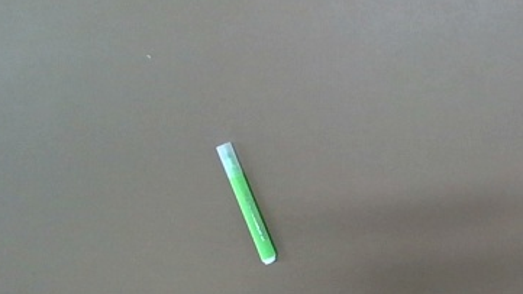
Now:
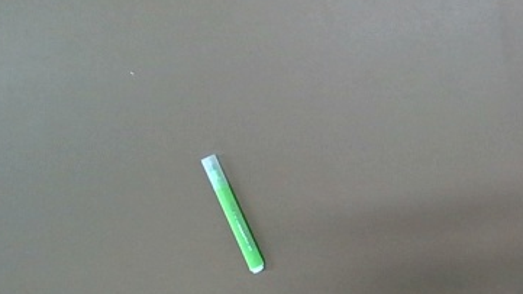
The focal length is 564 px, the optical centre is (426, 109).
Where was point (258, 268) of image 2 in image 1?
[270, 260]
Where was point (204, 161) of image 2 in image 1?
[219, 149]
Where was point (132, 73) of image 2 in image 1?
[149, 57]
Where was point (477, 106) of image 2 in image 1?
[499, 103]
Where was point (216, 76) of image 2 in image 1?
[234, 63]
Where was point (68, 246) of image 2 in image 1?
[77, 231]
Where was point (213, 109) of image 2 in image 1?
[230, 96]
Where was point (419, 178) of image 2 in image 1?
[437, 174]
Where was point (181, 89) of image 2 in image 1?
[198, 75]
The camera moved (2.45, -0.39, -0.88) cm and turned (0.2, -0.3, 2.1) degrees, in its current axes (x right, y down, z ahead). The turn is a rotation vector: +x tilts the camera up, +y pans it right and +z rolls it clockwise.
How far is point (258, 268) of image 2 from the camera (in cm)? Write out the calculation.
Match in image 1: (270, 260)
Lens distortion: small
With the camera's turn undone = (270, 260) rotated by (-0.2, 0.3, -2.1) degrees = (279, 267)
Parallax in x = 279 − 258 = 21 px
Pixels from centre = 279 − 426 = -147 px
Depth = (focal length × move right − pixels from centre × move ahead) / parallax = (564 × 2.45 − (-147) × (-0.88)) / 21 = (1381.8 − 129.36) / 21 = 1252.44 / 21 = 59.6 cm
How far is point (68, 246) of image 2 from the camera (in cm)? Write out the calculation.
Match in image 1: (77, 231)
Lens distortion: small
With the camera's turn undone = (77, 231) rotated by (-0.2, 0.3, -2.1) degrees = (86, 245)
Parallax in x = 86 − 68 = 18 px
Pixels from centre = 86 − 426 = -340 px
Depth = (focal length × move right − pixels from centre × move ahead) / parallax = (564 × 2.45 − (-340) × (-0.88)) / 18 = (1381.8 − 299.2) / 18 = 1082.6 / 18 = 60.1 cm
